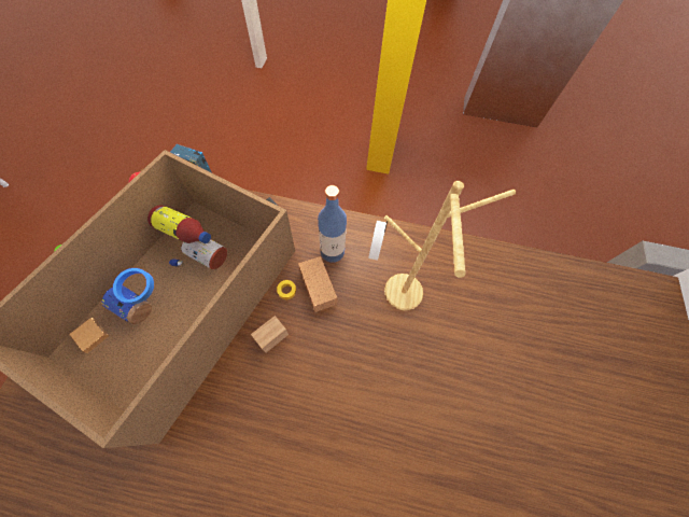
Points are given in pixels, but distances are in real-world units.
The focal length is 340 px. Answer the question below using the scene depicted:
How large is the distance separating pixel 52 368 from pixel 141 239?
382mm

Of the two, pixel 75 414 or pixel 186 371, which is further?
pixel 186 371

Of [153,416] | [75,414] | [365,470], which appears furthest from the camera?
[365,470]

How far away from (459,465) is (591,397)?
1.317 feet

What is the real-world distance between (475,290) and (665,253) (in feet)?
3.278

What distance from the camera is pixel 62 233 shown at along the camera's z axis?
190.7 cm

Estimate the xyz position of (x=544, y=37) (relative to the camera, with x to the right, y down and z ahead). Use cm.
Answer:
(111.8, -123.9, 189.3)

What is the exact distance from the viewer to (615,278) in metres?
1.041

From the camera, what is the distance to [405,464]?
80.4 centimetres

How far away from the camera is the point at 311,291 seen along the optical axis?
934 millimetres

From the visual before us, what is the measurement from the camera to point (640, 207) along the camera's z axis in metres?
2.105

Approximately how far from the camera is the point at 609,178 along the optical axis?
86.76 inches

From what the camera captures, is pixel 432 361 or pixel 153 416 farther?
pixel 432 361

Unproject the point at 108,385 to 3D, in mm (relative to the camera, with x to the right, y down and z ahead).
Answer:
(-601, 322, 861)

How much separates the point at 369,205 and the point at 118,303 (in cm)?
145.3

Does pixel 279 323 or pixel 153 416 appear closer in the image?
pixel 153 416

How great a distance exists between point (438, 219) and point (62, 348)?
1.011 meters

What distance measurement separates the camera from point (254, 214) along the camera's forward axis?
95.3 cm

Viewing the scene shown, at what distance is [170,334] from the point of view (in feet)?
3.027

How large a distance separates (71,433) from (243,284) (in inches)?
21.36

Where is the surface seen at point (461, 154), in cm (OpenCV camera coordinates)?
(78.0, -69.4, 225.9)

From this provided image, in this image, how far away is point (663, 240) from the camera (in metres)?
2.000

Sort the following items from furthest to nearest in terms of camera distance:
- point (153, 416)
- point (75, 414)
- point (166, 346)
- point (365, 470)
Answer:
point (166, 346) > point (365, 470) > point (153, 416) > point (75, 414)
